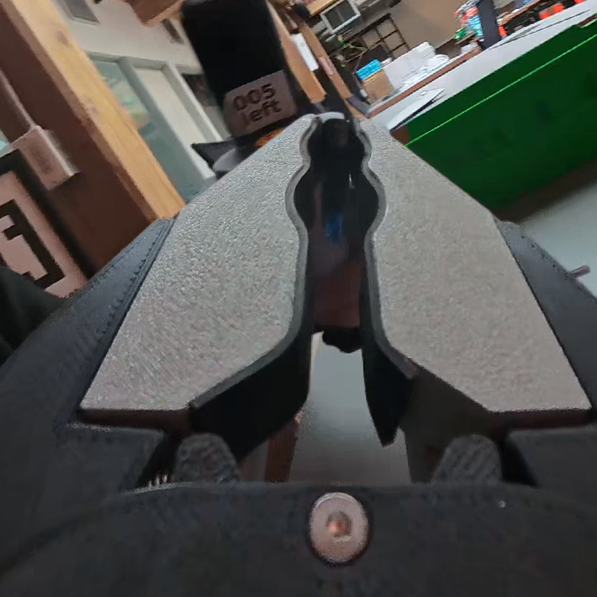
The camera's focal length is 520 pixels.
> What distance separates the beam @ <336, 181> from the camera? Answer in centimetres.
13.2 centimetres.
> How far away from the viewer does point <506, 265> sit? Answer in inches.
3.3 inches.
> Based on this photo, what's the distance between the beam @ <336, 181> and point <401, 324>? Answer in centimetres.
6.4 centimetres.
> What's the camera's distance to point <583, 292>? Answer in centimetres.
8.1 centimetres.
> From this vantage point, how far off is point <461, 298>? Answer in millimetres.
80 millimetres.
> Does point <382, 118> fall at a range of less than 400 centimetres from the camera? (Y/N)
Y.
